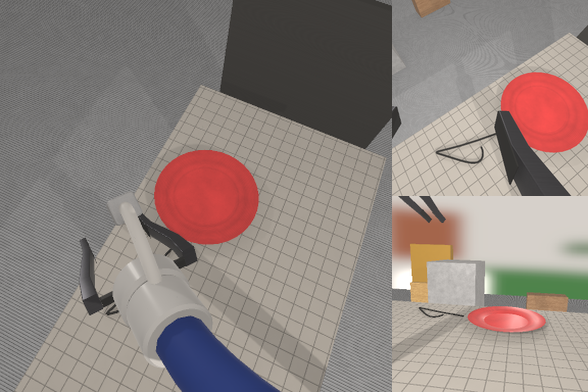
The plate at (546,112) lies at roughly 43.4 cm from the camera.
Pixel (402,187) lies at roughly 30.6 cm from the camera.
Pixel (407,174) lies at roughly 31.8 cm from the camera.
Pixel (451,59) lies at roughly 152.9 cm from the camera.
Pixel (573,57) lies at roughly 52.5 cm from the camera.
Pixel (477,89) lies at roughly 143.2 cm from the camera.
